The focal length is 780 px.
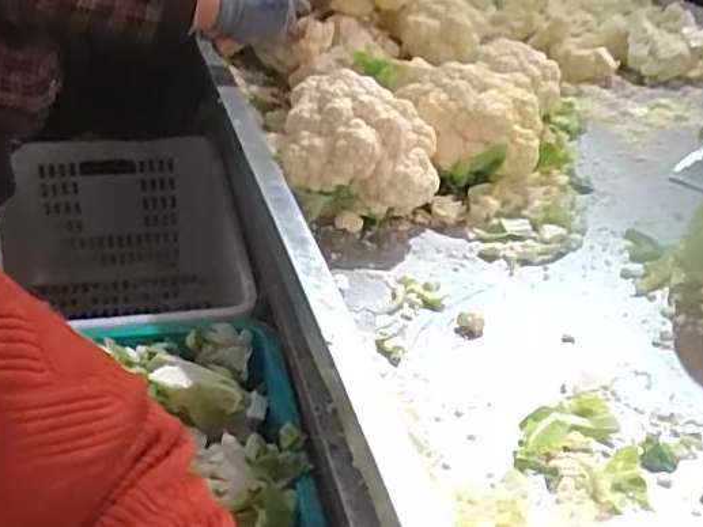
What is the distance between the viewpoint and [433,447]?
1.819ft

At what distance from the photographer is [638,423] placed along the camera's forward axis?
24.70 inches

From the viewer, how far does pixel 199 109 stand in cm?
122.3

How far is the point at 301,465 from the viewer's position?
0.685 m

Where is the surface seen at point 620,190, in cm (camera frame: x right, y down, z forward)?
(34.2, -9.2, 99.1)

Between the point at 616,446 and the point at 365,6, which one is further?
the point at 365,6

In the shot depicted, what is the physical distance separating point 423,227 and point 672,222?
30.9 centimetres

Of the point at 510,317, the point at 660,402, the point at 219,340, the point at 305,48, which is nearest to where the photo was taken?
the point at 660,402

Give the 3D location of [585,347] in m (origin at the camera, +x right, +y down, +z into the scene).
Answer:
(0.212, 0.076, 0.706)

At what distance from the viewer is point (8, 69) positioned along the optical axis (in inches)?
42.25

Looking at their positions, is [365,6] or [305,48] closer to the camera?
[305,48]

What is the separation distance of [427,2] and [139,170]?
1.907 feet

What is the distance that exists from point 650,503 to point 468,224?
0.407 metres

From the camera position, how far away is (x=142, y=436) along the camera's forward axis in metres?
0.311

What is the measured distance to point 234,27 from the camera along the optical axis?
1064 millimetres

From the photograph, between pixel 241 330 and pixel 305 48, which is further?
pixel 305 48

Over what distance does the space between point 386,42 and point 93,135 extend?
1.700ft

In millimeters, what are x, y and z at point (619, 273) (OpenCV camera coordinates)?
(284, 11, 827)

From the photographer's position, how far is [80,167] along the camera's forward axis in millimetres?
1282

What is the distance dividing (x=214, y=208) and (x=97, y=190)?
0.654ft

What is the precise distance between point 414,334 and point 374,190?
0.184 meters

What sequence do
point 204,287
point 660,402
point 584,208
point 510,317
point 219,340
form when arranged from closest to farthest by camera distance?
point 660,402 < point 510,317 < point 219,340 < point 584,208 < point 204,287

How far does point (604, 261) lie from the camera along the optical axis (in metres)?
0.851
